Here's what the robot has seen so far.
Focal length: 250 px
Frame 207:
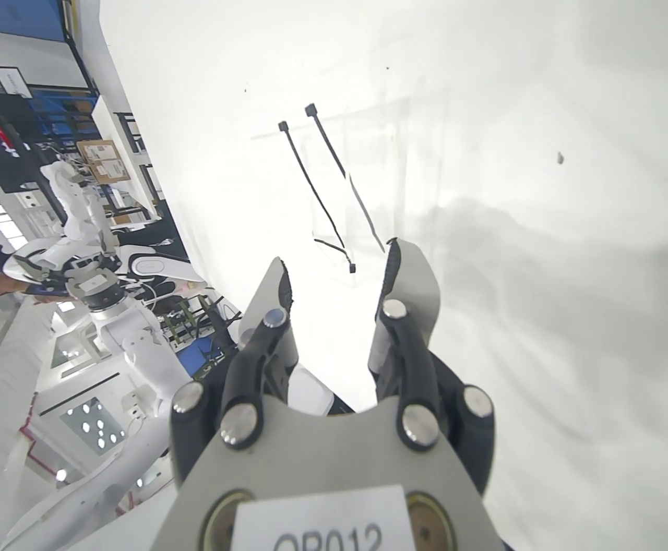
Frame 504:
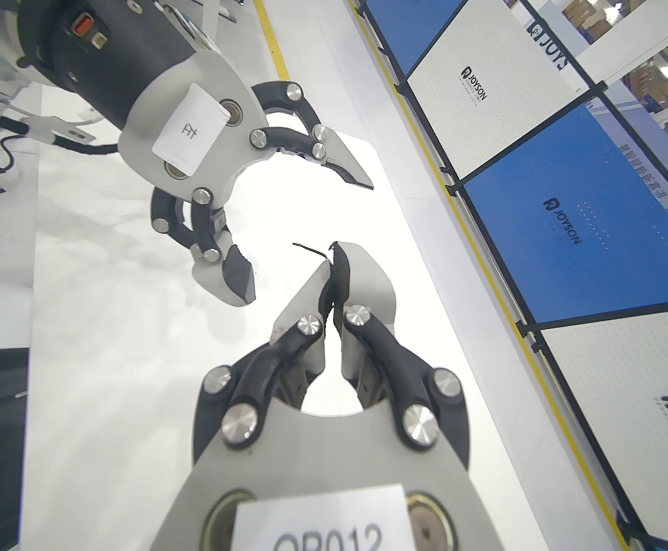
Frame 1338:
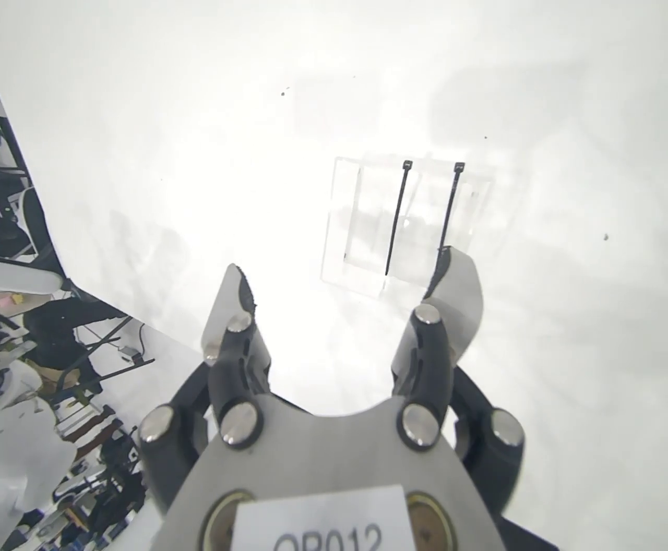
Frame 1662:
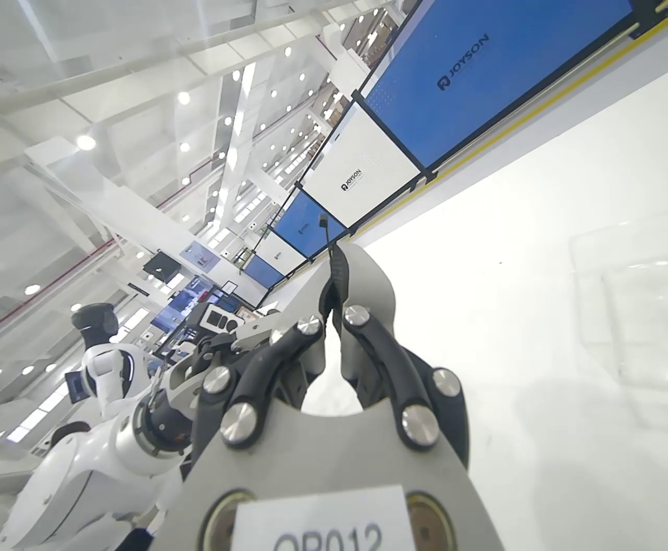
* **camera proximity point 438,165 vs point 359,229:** Point 438,165.
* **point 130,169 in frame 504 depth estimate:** 11 inches.
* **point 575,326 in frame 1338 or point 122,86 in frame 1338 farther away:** Point 122,86 in frame 1338.
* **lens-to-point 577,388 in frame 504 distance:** 69 inches.
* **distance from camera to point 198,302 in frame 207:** 140 inches.
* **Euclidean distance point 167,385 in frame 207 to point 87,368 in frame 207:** 224 inches.
